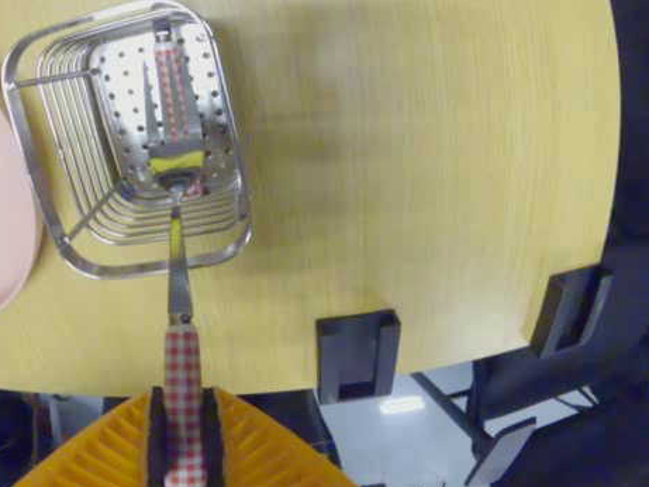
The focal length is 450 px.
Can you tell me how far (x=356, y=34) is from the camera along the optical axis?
0.714 feet

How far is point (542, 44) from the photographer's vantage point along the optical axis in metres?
0.24

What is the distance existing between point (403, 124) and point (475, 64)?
63mm

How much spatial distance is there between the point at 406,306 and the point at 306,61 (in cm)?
18.2

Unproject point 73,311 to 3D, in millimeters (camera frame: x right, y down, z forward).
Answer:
(-161, 56, 265)

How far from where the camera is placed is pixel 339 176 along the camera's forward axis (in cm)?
24.9

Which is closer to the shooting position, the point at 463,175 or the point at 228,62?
the point at 228,62

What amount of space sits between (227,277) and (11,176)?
0.15m

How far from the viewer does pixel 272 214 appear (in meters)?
0.25

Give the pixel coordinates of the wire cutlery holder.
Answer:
(49,106)

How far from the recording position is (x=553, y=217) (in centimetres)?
28.7

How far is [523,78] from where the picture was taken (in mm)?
244

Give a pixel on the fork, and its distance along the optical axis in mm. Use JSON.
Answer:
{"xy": [183, 387], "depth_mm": 127}

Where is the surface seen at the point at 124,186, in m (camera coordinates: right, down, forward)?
(-0.110, -0.036, 0.232)

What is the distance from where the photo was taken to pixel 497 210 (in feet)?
0.90

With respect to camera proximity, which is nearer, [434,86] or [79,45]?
[79,45]

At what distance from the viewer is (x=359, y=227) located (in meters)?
0.26

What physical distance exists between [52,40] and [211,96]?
9.9 centimetres

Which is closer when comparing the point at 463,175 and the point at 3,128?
the point at 3,128
